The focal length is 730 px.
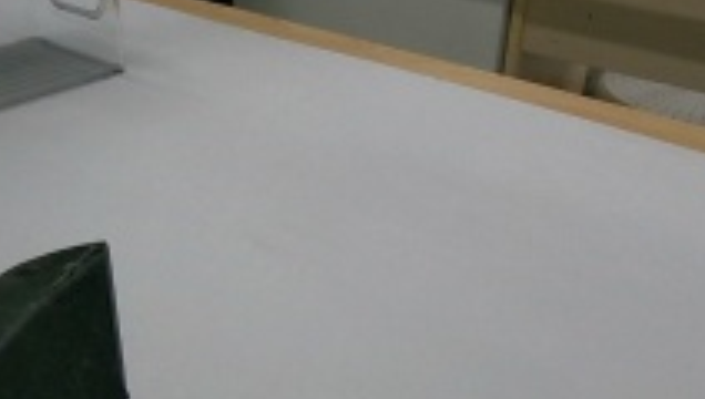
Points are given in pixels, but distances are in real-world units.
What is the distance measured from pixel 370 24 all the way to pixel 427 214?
145.5 cm

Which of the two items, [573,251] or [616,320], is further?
[573,251]

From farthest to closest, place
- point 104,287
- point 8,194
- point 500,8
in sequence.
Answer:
point 500,8
point 8,194
point 104,287

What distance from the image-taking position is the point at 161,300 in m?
0.259

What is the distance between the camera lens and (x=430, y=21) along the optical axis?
161.3cm

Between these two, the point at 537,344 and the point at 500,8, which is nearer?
the point at 537,344

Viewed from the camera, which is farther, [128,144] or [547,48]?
[547,48]

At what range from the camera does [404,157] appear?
367mm

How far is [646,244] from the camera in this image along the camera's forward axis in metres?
0.302

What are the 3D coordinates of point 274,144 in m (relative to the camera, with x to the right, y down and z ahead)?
(-0.040, -0.028, 0.375)

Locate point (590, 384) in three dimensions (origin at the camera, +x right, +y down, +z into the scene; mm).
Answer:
(77, 59, 228)

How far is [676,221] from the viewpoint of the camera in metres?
0.320

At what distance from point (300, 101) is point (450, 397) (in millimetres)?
245

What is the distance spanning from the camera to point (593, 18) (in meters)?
1.443

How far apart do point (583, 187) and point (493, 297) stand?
4.19 inches

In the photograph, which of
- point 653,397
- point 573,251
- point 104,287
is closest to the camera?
point 104,287

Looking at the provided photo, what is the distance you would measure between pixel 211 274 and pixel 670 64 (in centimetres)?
134.1

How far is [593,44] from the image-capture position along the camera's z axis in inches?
57.80

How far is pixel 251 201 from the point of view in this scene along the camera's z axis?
0.324 m

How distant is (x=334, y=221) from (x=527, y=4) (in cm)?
132.6

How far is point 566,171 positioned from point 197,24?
1.058 ft

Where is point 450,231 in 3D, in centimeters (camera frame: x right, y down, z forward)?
(4.2, 1.4, 30.7)

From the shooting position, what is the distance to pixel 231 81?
0.452 meters
